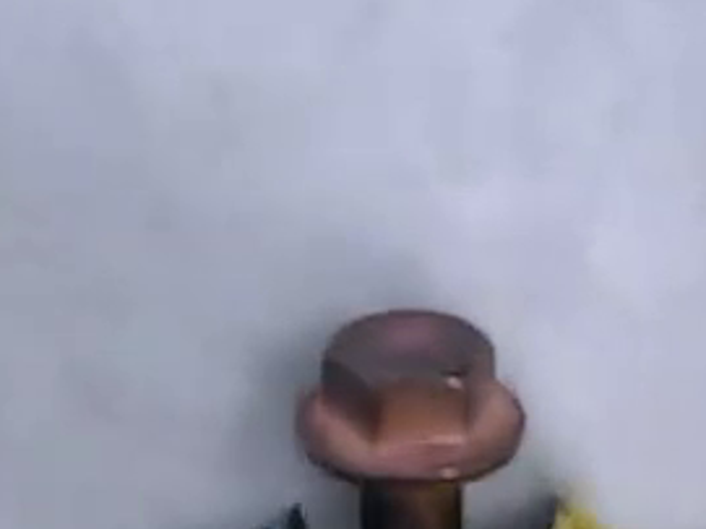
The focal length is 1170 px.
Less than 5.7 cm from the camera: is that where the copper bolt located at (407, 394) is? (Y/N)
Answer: N.
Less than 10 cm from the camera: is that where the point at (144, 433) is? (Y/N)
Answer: N.
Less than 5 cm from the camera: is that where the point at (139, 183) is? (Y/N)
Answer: N.
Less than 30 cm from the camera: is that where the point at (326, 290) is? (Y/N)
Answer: Y.
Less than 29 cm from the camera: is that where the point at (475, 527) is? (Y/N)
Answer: Y.
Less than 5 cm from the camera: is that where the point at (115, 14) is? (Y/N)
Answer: N.
